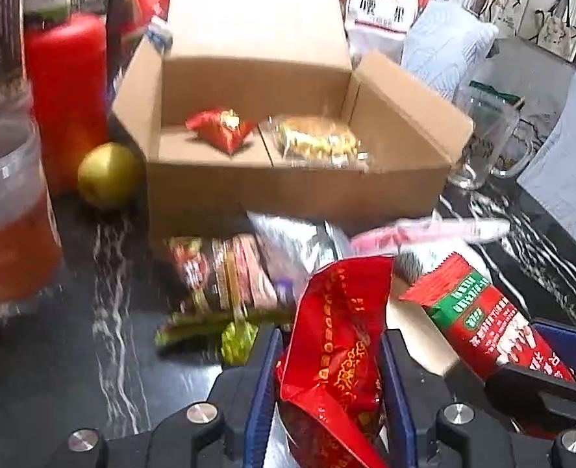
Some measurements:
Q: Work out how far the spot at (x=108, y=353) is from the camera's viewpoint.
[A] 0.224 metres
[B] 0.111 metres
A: A
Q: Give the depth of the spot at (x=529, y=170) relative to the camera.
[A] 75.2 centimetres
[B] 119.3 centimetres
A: A
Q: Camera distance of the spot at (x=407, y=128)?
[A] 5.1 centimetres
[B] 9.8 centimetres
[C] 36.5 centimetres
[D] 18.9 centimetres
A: C
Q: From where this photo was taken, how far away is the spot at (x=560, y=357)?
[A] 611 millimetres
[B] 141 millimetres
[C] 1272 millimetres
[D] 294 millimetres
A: B
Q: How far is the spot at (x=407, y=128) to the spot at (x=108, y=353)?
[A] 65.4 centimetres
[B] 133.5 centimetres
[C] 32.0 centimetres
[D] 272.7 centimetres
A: C
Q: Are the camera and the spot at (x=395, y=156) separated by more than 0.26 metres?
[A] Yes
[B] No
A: A
